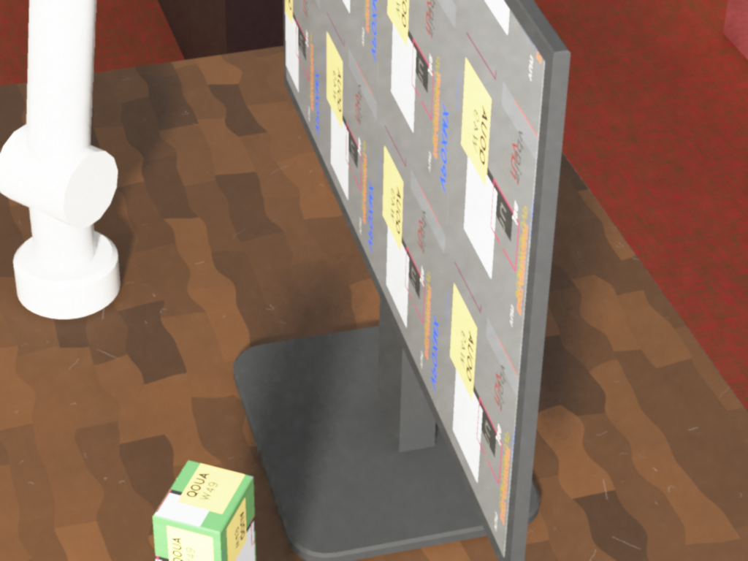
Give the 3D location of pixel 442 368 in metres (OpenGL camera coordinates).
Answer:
(0.039, -0.051, -1.083)

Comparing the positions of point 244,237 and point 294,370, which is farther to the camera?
point 244,237

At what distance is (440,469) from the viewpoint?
1258 millimetres

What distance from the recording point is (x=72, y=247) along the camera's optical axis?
54.11 inches

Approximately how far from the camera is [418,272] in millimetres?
1105

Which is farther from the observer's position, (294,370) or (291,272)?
(291,272)

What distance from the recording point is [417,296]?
1.115m

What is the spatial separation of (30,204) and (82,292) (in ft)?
0.256

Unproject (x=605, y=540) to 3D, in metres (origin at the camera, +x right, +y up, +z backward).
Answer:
(0.151, -0.169, -1.222)

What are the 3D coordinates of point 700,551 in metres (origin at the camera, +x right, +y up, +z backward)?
(0.211, -0.175, -1.215)

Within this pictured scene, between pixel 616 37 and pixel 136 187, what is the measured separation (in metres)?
2.029

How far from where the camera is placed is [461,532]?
3.980 ft

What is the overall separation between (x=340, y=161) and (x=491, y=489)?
12.95 inches

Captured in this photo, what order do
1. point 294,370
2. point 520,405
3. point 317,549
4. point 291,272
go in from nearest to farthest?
point 520,405 < point 317,549 < point 294,370 < point 291,272

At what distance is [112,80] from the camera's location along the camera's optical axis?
1668 millimetres

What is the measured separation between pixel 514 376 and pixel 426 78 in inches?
7.16

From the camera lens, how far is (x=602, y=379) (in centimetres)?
135.1

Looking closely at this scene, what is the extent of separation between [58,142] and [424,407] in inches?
12.67

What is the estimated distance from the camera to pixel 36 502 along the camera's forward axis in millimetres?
1241

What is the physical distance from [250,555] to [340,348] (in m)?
0.373

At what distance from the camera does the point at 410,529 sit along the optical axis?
1.213 meters

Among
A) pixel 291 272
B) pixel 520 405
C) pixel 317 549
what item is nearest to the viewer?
pixel 520 405

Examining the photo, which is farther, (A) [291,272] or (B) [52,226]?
(A) [291,272]
